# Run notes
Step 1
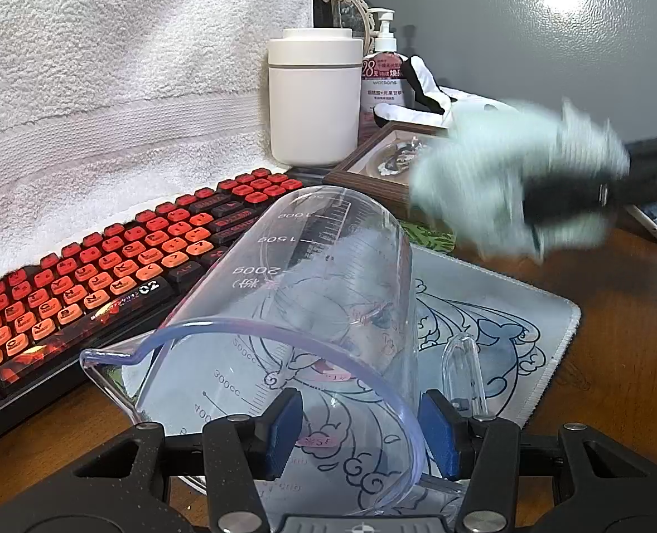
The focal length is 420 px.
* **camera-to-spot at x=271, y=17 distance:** 37.4 centimeters
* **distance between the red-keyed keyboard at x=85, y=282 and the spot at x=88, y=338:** 5.0 centimeters
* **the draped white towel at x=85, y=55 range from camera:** 24.5 centimeters
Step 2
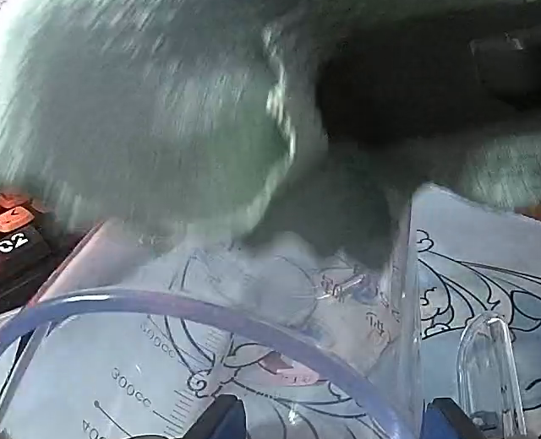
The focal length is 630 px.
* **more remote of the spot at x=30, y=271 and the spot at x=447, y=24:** the spot at x=30, y=271
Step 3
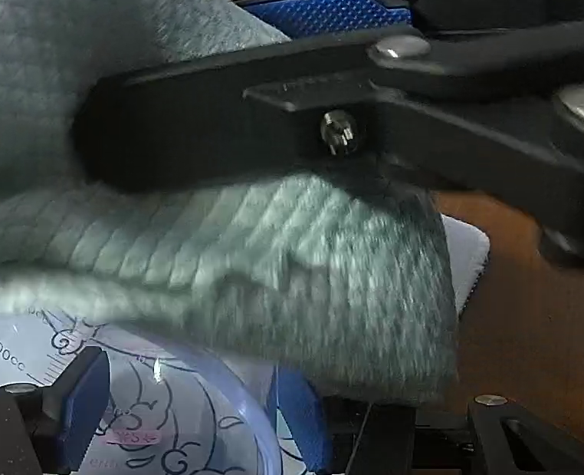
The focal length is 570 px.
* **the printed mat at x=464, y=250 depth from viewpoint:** 24.0 centimeters
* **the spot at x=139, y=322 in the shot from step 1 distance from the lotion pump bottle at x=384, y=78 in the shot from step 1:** 38.2 centimeters
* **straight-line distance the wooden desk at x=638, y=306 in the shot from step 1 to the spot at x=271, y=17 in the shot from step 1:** 42.0 centimeters
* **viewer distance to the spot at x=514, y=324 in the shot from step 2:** 20.0 centimeters
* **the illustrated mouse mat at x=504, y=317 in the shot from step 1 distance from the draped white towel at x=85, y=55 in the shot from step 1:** 34.4 centimeters
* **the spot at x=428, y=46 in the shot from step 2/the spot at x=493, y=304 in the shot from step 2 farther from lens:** the spot at x=493, y=304 in the shot from step 2
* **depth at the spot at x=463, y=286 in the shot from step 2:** 22.3 centimeters
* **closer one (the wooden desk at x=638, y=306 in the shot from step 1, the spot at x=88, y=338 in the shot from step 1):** the spot at x=88, y=338 in the shot from step 1
